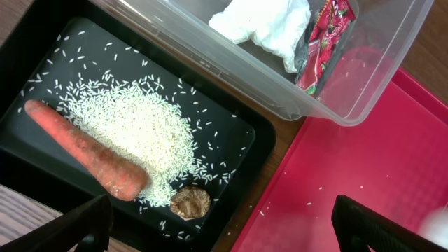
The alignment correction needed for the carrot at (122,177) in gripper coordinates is 10 centimetres left and 7 centimetres down.
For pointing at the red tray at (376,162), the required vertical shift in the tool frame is down.
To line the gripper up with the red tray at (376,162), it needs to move 22 centimetres right.
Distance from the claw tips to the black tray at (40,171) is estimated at 24 centimetres.
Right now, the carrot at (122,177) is 17 centimetres from the gripper tips.
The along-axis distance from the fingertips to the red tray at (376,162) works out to 20 centimetres.
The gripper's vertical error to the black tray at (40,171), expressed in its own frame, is 8 centimetres down.
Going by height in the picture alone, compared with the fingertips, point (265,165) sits higher.
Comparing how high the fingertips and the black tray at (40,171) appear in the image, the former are lower.
